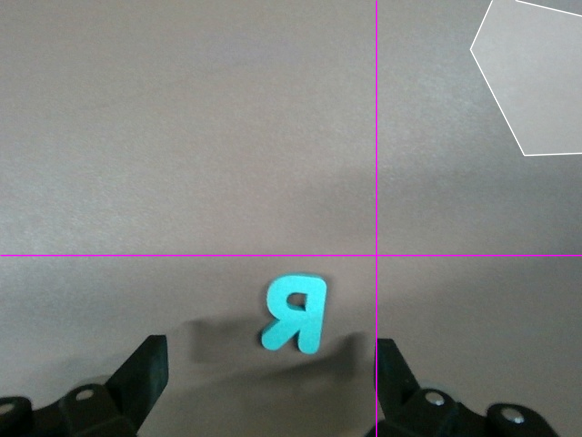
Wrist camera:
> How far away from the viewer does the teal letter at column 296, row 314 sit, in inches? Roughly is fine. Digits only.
6
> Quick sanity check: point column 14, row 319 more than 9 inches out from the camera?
No
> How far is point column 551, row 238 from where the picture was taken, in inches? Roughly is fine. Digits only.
6
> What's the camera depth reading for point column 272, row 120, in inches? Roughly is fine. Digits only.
6
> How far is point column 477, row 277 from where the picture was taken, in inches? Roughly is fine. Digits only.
6
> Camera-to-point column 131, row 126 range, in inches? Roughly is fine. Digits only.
6
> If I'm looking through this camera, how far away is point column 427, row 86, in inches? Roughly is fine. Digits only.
6
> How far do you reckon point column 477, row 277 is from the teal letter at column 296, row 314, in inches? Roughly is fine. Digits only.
3
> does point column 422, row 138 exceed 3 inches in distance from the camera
Yes
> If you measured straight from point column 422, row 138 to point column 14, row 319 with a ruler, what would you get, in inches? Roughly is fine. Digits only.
8
